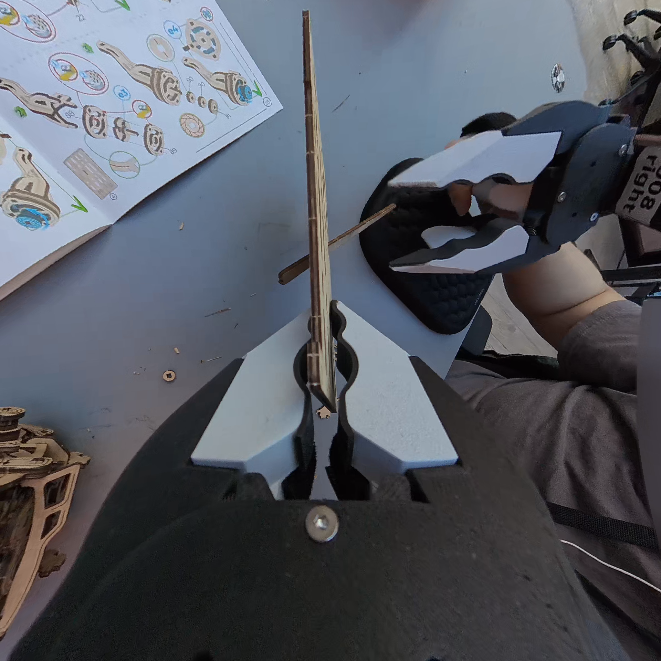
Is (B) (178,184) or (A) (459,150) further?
(B) (178,184)

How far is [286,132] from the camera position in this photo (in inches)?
8.61

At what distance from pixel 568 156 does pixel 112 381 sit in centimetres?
31.9

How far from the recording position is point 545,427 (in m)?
0.30

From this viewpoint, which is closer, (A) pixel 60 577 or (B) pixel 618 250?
(A) pixel 60 577

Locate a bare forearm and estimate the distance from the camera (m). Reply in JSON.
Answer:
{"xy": [558, 286], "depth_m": 0.360}

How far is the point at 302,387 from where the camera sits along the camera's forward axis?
0.282ft

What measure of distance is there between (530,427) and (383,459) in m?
0.33

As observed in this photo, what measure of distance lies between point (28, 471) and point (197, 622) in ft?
0.47

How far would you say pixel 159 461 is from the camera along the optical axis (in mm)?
65

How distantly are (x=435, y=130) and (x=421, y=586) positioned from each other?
0.37 metres

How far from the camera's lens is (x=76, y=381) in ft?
0.56

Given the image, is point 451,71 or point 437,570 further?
point 451,71

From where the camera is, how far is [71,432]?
172 millimetres

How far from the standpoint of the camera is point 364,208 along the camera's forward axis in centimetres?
25.7

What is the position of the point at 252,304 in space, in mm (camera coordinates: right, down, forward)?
(-61, -20, 219)

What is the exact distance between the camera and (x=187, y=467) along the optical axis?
0.06 metres

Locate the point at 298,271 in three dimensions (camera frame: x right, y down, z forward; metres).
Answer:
(-0.020, -0.037, 0.174)
